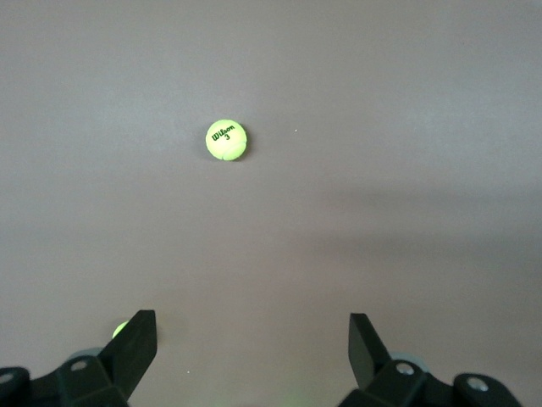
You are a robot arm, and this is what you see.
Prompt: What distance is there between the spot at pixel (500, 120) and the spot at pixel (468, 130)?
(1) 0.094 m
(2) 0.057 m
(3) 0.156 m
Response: (2)

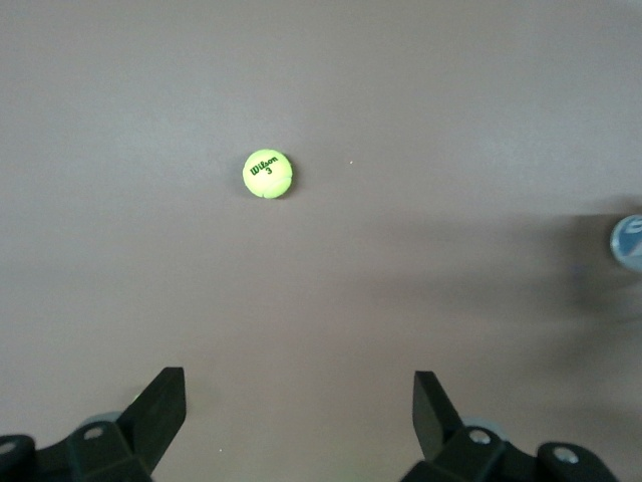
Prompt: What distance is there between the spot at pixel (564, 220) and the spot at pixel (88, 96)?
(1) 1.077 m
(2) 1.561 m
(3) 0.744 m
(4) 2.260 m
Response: (3)

